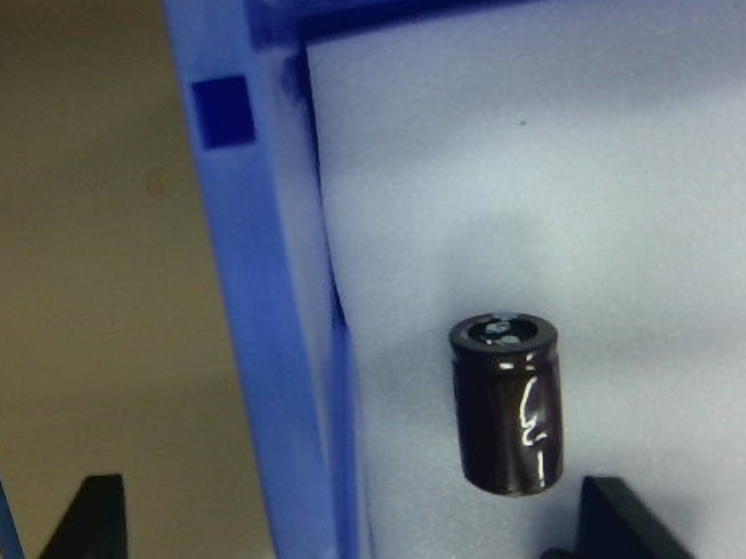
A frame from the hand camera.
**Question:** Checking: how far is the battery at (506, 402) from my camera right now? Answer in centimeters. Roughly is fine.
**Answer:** 20 cm

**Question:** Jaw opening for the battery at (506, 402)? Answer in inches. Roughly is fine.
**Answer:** 1 in

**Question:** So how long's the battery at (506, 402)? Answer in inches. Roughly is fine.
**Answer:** 2 in

